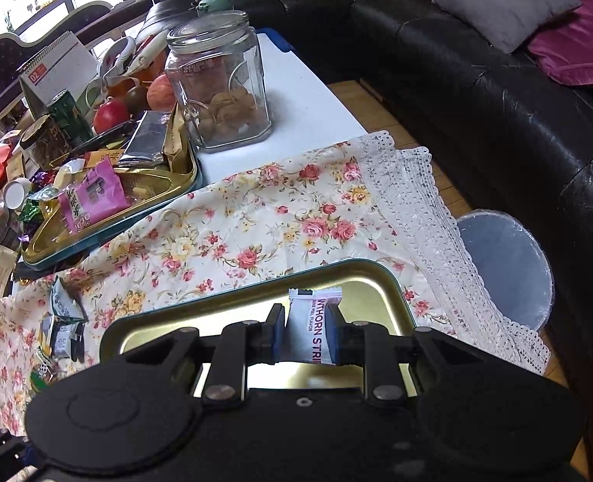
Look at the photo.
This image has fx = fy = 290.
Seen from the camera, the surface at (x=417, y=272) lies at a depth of 28 centimeters.
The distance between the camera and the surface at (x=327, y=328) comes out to 11 centimeters.
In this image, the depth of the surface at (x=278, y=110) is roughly 44 centimeters.
